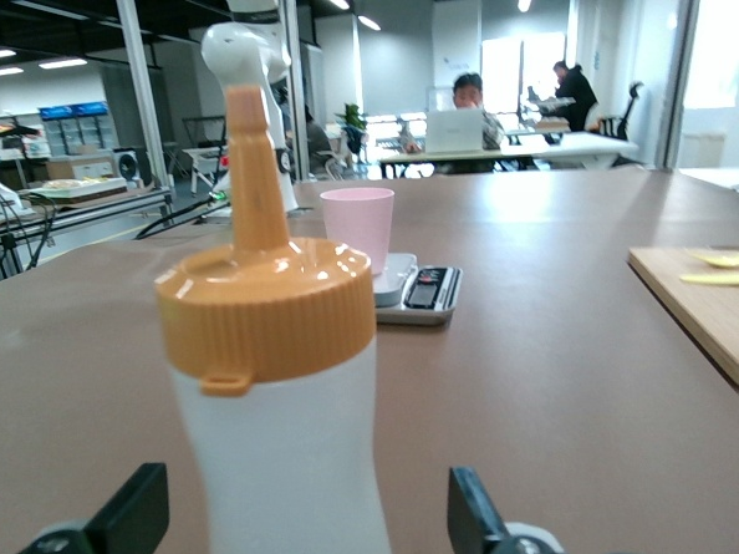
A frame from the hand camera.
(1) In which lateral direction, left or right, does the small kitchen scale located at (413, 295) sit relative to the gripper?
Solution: right
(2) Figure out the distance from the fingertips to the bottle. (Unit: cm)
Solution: ~9.3 centimeters
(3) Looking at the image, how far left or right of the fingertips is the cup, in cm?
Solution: right 2.8 centimeters
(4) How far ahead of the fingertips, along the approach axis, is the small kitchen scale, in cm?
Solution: ~33.0 centimeters
